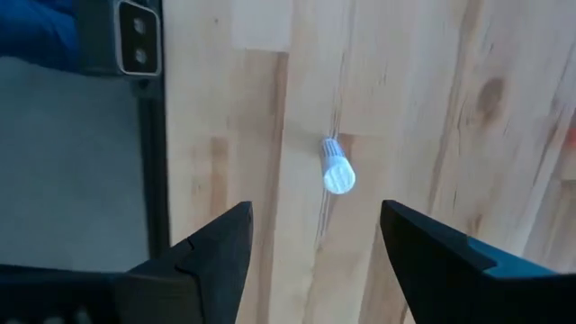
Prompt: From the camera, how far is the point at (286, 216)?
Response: 25.6 cm

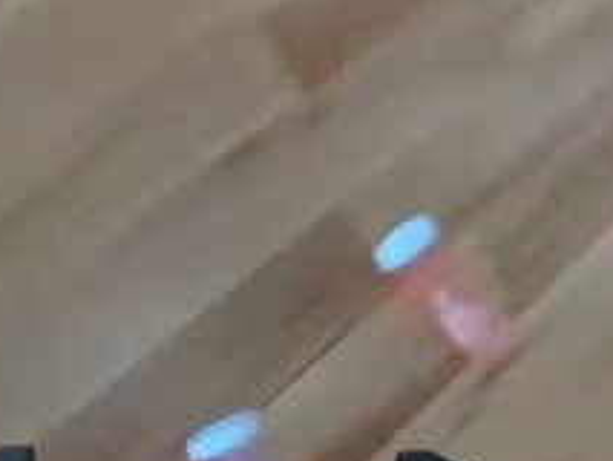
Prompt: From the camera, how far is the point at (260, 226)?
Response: 37.7 cm

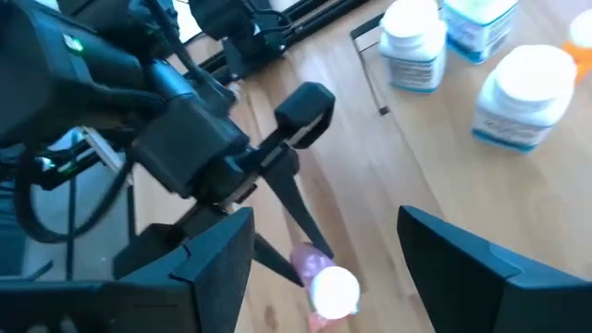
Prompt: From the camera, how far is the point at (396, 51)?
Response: 24.4 cm

